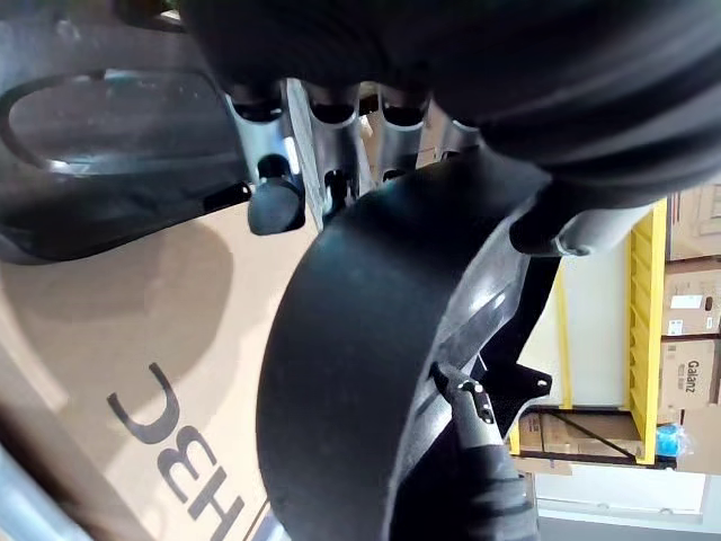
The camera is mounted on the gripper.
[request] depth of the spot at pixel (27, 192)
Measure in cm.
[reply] 18.6
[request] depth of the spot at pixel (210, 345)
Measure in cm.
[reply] 30.9
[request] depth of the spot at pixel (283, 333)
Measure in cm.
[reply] 10.5
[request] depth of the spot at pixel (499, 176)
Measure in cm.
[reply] 10.1
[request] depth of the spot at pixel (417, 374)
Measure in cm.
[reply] 9.4
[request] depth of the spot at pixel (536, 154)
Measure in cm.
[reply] 6.5
